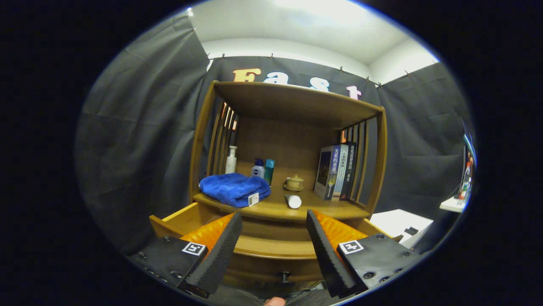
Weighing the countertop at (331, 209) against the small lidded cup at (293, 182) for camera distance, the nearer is the countertop.
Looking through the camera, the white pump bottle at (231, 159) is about 59 centimeters away.
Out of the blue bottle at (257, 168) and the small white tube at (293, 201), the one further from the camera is the blue bottle.
